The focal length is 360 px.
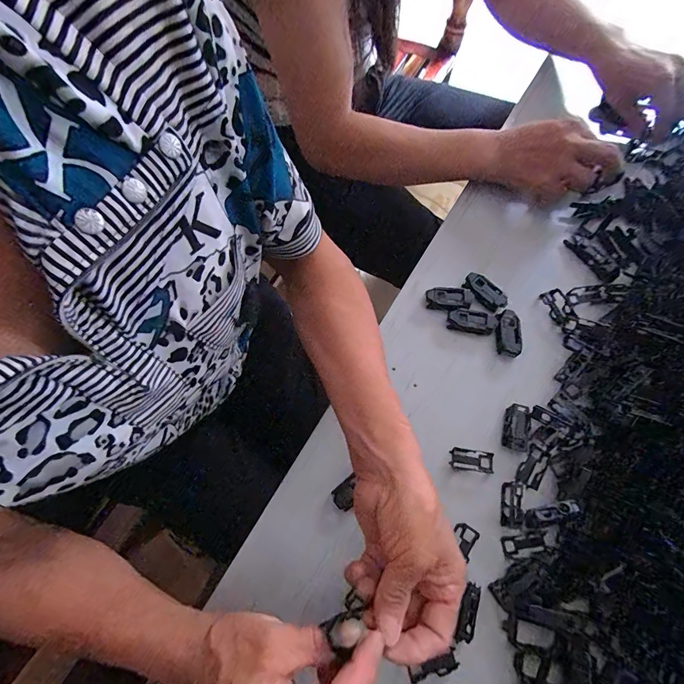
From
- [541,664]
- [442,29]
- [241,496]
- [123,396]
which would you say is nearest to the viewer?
[123,396]

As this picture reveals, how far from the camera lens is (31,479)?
20.6cm

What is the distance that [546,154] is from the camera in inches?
15.80

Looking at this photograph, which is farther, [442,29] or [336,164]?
[442,29]

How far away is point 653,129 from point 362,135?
405mm

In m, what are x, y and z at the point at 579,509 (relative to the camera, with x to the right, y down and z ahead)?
(0.204, 0.144, 0.311)

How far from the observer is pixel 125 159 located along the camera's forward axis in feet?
0.555

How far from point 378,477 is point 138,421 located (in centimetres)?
17.0

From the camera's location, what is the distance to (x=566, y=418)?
0.350 m

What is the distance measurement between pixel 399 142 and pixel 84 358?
397mm

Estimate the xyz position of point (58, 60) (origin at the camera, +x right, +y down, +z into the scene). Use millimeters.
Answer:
(-112, -111, 142)

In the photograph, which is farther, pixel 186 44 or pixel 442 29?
pixel 442 29

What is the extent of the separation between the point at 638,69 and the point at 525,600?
1.968ft

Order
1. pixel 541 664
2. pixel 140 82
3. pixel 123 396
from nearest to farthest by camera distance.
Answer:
1. pixel 140 82
2. pixel 123 396
3. pixel 541 664

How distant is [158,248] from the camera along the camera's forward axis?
0.203m

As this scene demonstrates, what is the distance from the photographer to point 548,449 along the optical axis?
0.343 m

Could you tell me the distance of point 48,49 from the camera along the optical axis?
13.9 centimetres

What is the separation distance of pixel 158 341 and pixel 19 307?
0.227 ft

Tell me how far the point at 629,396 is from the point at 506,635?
0.236m

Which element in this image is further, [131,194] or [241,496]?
[241,496]

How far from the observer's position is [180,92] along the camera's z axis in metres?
0.186

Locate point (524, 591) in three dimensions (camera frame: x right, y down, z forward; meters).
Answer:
(0.155, 0.212, 0.306)

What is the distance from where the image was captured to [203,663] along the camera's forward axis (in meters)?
0.216
